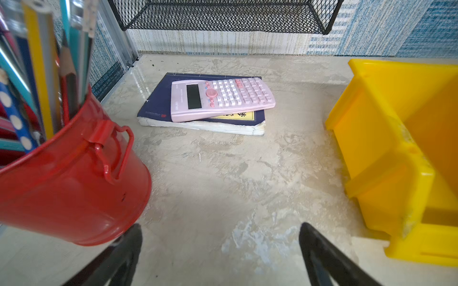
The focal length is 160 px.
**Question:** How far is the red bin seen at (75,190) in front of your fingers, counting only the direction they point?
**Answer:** 16 millimeters

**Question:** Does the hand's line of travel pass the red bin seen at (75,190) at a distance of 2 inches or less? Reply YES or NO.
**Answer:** NO

